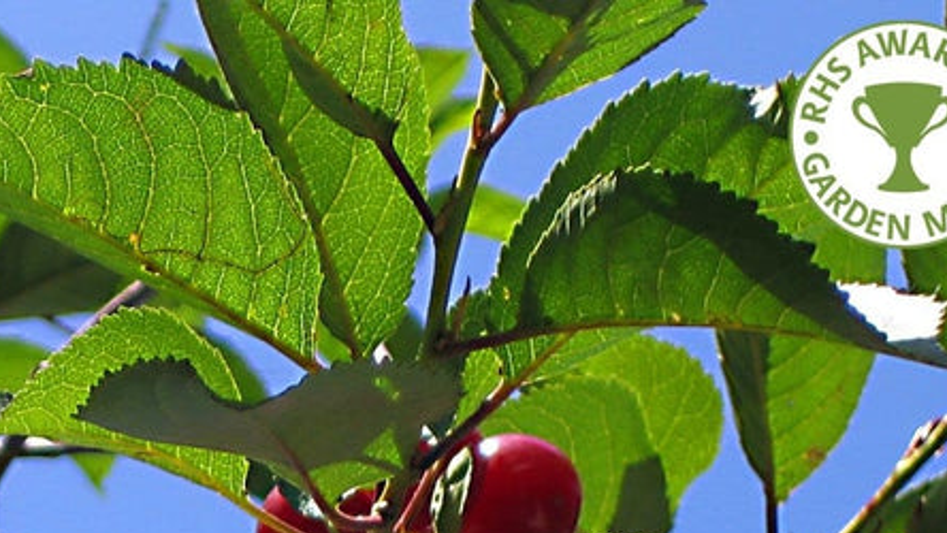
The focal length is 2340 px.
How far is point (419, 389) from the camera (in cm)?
28.0
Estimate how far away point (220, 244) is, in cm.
29.0
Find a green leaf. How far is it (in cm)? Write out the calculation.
Position in the image: (675, 267)
Edge pixels: (491, 284), (931, 331)
Apparent span = sqrt((931 - 491)^2 + (331 - 284)^2) = 443 px
True span ≈ 5.4 cm
Distance from the camera = focal length * true span / apparent span = 2340 * 5.4 / 443 = 28.5 cm
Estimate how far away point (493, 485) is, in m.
0.345
